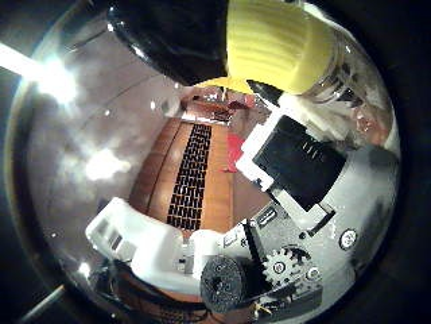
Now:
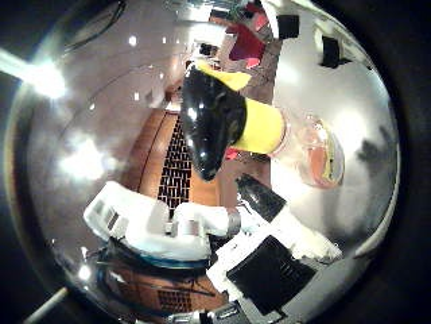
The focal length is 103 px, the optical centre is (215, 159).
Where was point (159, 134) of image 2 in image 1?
[174, 142]
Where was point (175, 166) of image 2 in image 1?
[189, 175]
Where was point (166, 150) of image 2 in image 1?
[181, 159]
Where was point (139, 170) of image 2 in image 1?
[152, 179]
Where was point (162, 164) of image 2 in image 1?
[176, 172]
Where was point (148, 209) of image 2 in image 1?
[159, 238]
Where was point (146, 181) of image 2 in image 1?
[159, 188]
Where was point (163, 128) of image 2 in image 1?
[178, 137]
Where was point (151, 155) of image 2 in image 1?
[165, 163]
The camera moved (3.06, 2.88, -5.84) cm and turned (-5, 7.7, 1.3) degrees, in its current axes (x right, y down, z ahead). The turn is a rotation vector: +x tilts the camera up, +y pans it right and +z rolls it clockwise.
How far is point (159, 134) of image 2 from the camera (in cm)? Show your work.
In image 1: (174, 142)
Lens distortion: too large to triangulate
Estimated depth ≈ 324.1 cm
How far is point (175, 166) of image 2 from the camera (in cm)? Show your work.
In image 1: (189, 175)
Lens distortion: small
With the camera's turn undone = (189, 175) rotated by (5, -7.7, -1.3) degrees = (174, 167)
Parallax in x = 174 - 175 = -1 px, too small to triangulate
Estimated depth ≈ 288.1 cm
